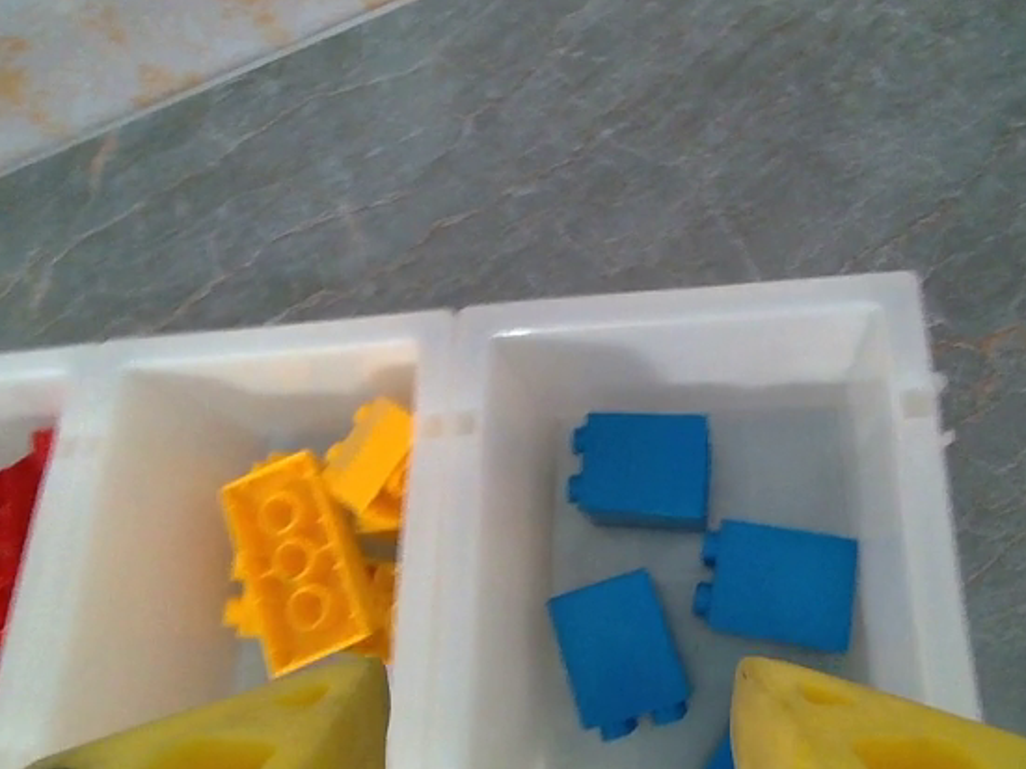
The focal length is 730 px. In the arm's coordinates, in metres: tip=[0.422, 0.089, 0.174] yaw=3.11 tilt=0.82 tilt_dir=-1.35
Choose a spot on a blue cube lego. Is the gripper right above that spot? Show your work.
Blue cube lego: pixel (619, 650)
Where the gripper would land: (672, 683)
Gap right in the picture: about -0.014 m
Gap up in the picture: about 0.009 m
Picture right, in the arm's axes = (cos(yaw), sin(yaw)) = (cos(3.11), sin(3.11)) = (-1.000, 0.032)
Picture up, in the arm's axes = (-sin(yaw), cos(yaw)) = (-0.032, -1.000)
Move = gap right * picture right + gap up * picture up = -0.014 * (-1.000, 0.032) + 0.009 * (-0.032, -1.000) = (0.014, -0.009) m
Goal = tip + move = (0.422, 0.089) + (0.014, -0.009) = (0.436, 0.080) m
Distance to move = sqrt(0.014^2 + (-0.009)^2) = 0.017 m
Lined up (within 0.02 m)? 0.017 < 0.02, so yes
